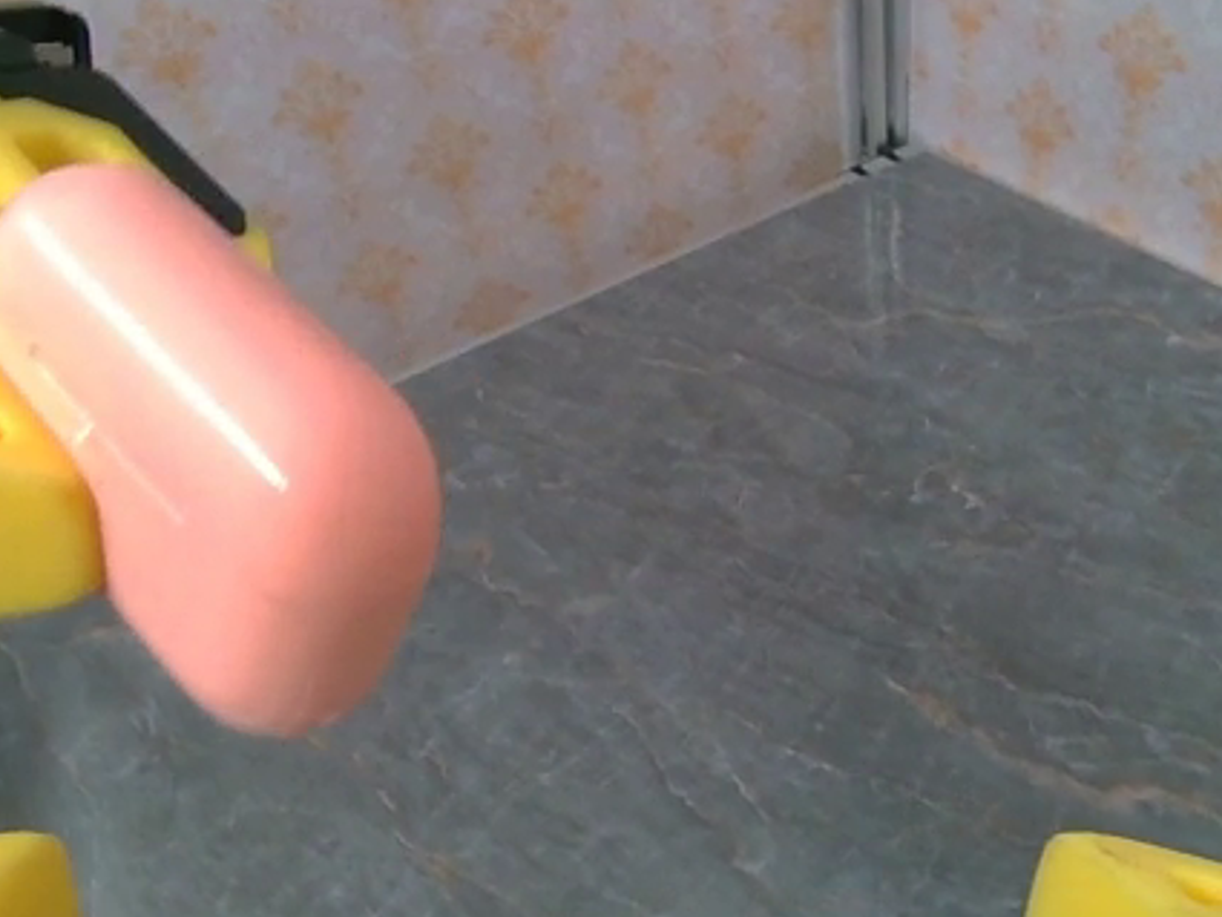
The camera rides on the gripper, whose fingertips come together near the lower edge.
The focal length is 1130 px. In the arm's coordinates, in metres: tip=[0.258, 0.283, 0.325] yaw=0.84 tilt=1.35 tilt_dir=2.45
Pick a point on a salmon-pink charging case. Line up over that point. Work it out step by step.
Salmon-pink charging case: pixel (260, 472)
Spot straight below the gripper: below the image
Offset right in the image ≈ -0.020 m
Offset up in the image ≈ 0.024 m
Image right, in the arm's axes = (cos(yaw), sin(yaw)) = (cos(0.84), sin(0.84)) = (0.667, 0.745)
Image up, in the arm's axes = (-sin(yaw), cos(yaw)) = (-0.745, 0.667)
Move = offset right × image right + offset up × image up = -0.020 × (0.667, 0.745) + 0.024 × (-0.745, 0.667) = (-0.031, 0.001) m
Target = tip + move = (0.258, 0.283) + (-0.031, 0.001) = (0.227, 0.284) m
Distance to move = √((-0.031)² + 0.001²) = 0.031 m
Already lined up (within 0.02 m)? 0.031 ≥ 0.02, so no
